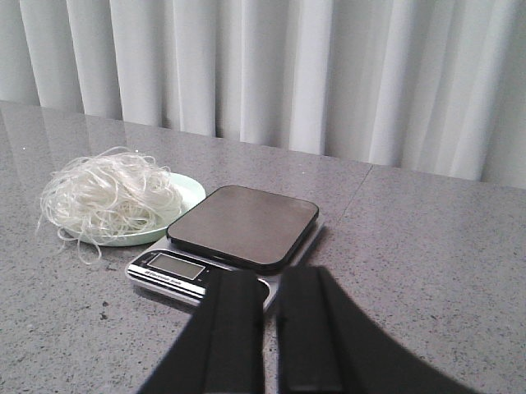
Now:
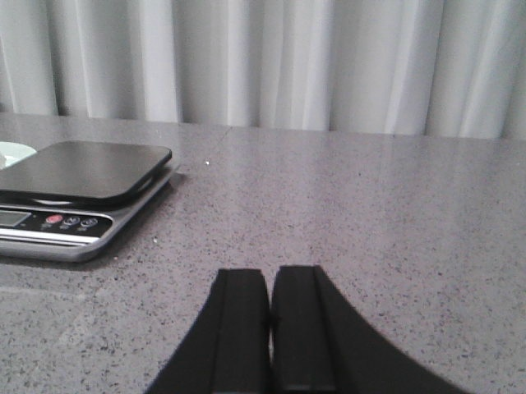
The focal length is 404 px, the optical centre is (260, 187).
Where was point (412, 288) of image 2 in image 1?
out of view
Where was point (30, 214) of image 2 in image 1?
[204, 268]
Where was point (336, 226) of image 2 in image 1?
[484, 326]
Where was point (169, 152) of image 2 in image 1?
[317, 210]
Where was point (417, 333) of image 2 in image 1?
out of view
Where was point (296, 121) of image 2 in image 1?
[442, 166]
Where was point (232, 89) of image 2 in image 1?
[377, 128]
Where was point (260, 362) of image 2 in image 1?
on the gripper
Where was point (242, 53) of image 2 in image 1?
[394, 95]
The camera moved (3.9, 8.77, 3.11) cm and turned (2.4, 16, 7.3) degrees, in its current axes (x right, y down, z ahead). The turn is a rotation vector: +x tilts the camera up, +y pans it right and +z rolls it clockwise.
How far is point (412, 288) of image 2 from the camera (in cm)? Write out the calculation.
In image 1: out of view, so can't triangulate
Estimated depth ≈ 30.8 cm
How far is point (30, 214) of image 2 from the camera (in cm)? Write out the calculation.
In image 1: (204, 268)
Lens distortion: small
Corrected for the turn = (204, 268) rotated by (-2.4, -16, -7.3) degrees = (94, 308)
Shift in y = 308 − 214 = 94 px
Pixels from centre = 308 − 187 = 121 px
Depth = (focal length × move down − pixels from centre × move ahead) ÷ shift = (404 × 8.77 − 121 × 3.11) ÷ 94 = (3543.08 − 376.31) ÷ 94 = 3166.77 ÷ 94 = 33.7 cm
